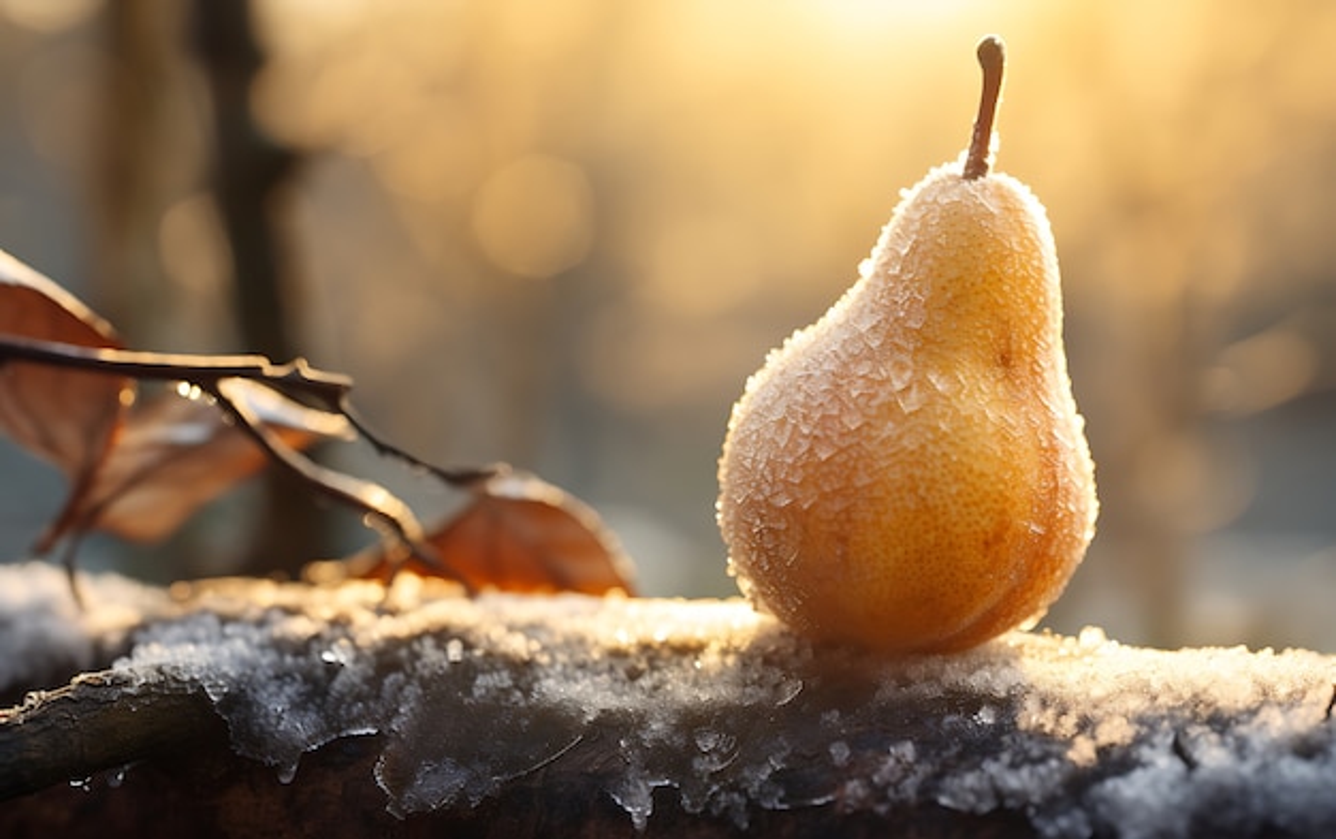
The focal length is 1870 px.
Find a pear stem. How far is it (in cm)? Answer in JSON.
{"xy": [987, 107], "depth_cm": 31.1}
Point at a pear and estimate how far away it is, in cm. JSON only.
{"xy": [918, 430], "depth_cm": 29.7}
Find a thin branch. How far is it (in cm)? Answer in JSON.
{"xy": [340, 487], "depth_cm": 39.7}
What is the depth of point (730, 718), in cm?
29.2
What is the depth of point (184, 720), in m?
0.304
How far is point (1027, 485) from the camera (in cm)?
29.9
